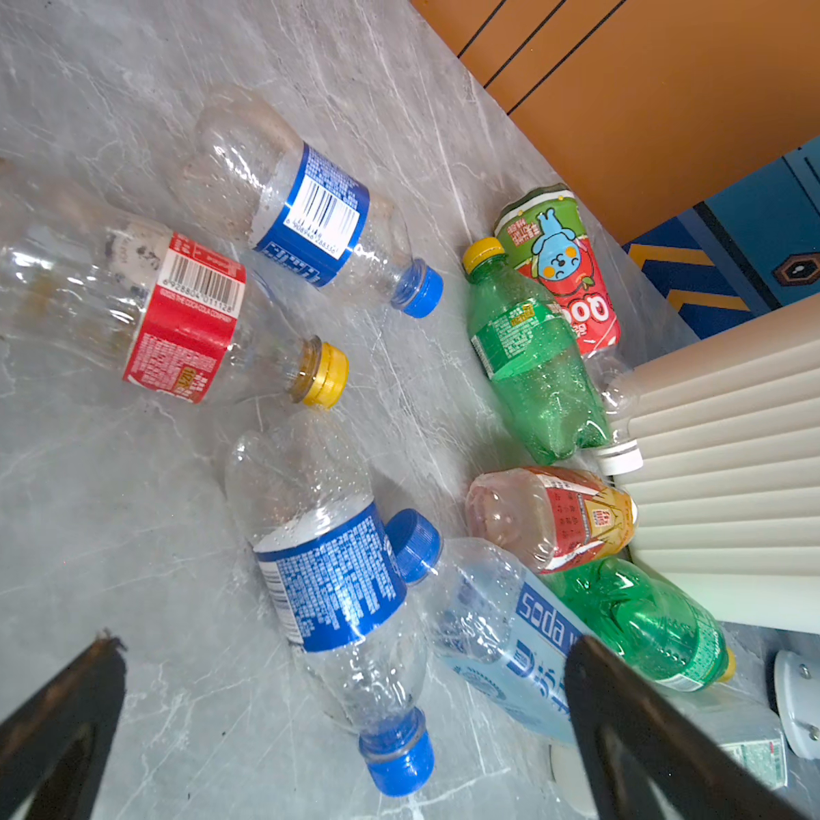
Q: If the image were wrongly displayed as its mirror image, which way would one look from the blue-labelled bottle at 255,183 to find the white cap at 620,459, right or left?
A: left
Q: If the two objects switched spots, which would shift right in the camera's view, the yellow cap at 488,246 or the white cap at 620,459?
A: the yellow cap
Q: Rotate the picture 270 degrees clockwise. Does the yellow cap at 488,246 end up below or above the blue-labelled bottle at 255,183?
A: above
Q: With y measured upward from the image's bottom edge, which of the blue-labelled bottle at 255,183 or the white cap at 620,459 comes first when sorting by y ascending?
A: the white cap
